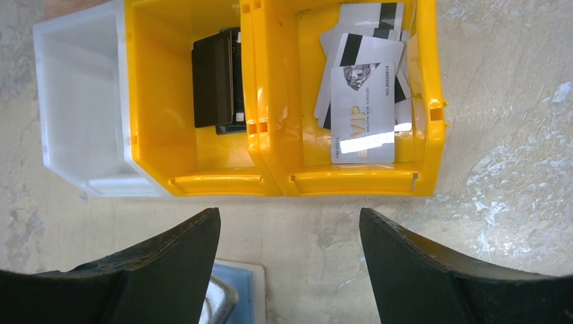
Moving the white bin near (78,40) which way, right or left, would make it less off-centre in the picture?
Right
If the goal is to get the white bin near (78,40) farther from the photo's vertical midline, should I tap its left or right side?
Right
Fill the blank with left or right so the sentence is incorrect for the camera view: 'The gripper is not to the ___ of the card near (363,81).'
Left
